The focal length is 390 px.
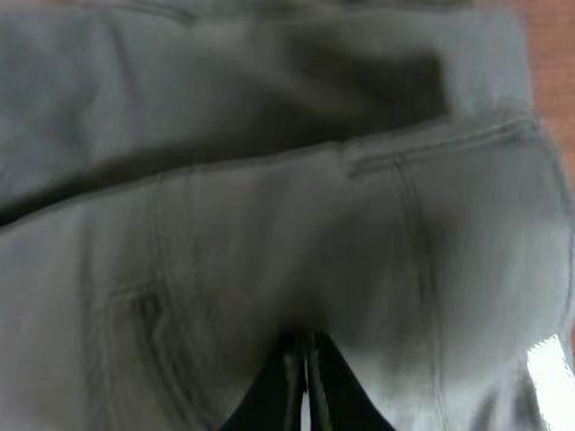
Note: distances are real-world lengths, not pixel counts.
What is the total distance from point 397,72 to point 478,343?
98 mm

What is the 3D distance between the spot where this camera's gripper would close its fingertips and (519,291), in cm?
5.7

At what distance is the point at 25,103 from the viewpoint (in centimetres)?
12.6

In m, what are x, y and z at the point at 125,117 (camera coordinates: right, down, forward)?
(-0.052, -0.032, 0.128)

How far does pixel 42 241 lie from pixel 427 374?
10.1 cm

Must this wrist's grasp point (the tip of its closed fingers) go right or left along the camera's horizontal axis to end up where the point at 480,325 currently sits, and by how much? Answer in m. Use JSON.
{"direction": "right", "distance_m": 0.045}

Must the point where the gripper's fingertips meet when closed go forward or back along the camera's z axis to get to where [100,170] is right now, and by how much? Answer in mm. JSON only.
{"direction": "forward", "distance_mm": 33}

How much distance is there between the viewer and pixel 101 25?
0.130 metres

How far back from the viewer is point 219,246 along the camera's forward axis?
92mm

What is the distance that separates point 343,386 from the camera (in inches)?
2.67

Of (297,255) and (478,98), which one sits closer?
(297,255)

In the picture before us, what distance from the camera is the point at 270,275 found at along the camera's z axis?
9.0 centimetres

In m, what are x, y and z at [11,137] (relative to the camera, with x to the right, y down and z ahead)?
(-0.087, -0.025, 0.125)

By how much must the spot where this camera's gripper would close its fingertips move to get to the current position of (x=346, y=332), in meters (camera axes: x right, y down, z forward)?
(0.010, -0.006, -0.004)

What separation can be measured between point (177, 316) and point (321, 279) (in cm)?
3.4

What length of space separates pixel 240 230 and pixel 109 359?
0.041m

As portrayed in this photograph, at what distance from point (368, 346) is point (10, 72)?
136mm

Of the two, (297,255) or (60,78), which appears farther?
(60,78)

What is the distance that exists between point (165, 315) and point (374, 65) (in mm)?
111

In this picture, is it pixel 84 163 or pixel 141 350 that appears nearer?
pixel 141 350

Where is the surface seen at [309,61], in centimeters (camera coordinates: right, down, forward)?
(0.8, -5.5, 13.7)

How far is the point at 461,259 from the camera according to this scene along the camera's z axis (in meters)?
0.094

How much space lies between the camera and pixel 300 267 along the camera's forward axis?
9.1cm

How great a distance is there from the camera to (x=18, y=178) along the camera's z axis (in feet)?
0.413

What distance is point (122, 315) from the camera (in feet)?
0.292
